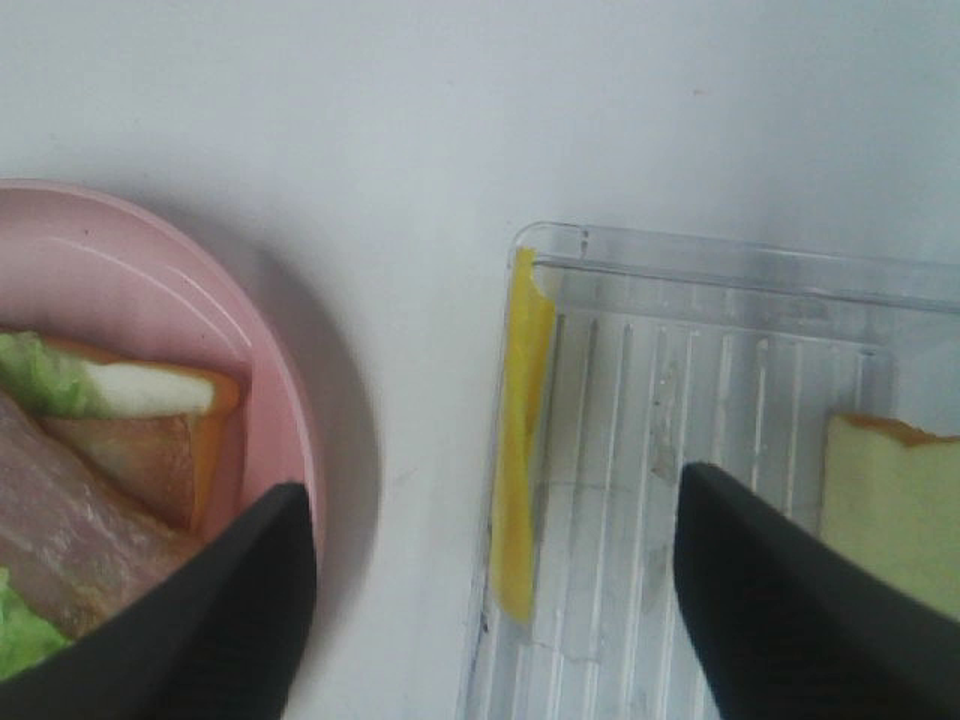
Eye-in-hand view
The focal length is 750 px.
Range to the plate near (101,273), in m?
0.258 m
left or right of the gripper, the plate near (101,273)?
left
